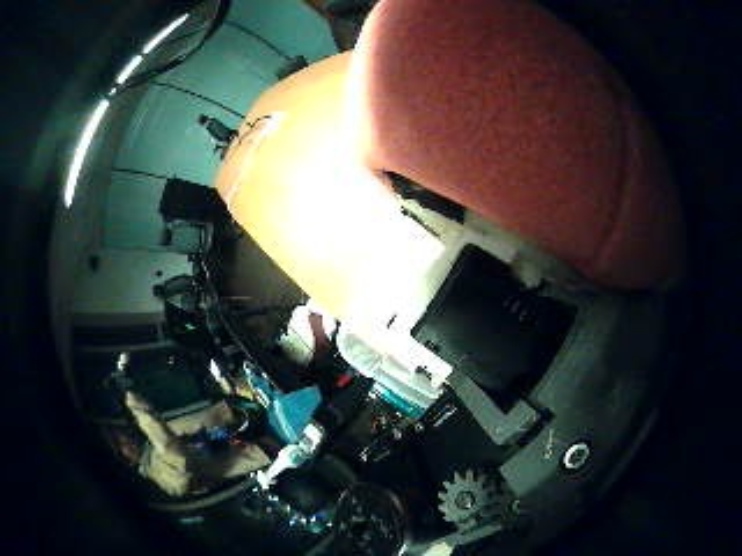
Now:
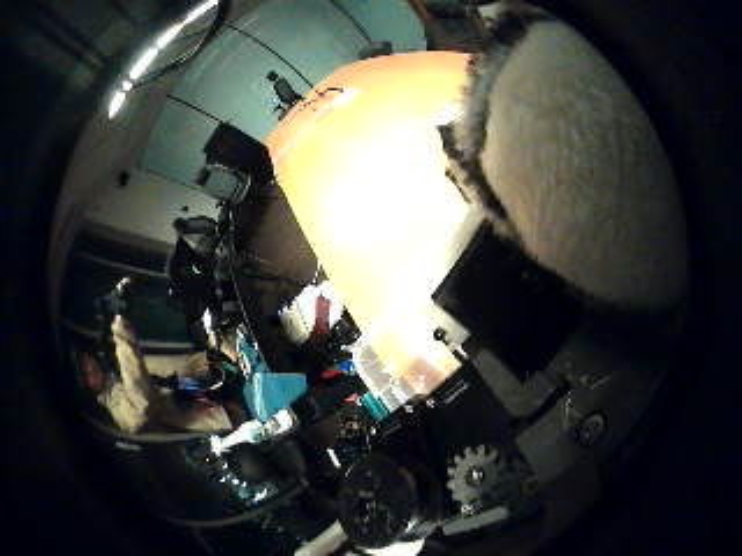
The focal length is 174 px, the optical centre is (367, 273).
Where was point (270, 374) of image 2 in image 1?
[285, 396]
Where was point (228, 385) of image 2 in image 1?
[254, 422]
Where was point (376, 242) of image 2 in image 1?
[337, 247]
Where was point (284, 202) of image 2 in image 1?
[248, 238]
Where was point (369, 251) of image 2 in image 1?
[334, 257]
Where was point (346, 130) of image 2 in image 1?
[284, 154]
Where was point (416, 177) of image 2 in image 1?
[354, 179]
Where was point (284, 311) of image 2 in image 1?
[281, 338]
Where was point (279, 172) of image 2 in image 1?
[235, 211]
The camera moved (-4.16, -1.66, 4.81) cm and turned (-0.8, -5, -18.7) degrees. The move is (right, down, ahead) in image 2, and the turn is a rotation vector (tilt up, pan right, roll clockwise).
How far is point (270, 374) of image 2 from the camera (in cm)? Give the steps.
Match in image 1: (285, 396)
Lens distortion: too large to triangulate
Depth ≈ 45.7 cm
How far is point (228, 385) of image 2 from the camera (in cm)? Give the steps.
Match in image 1: (254, 422)
Lens distortion: too large to triangulate
Depth ≈ 54.3 cm
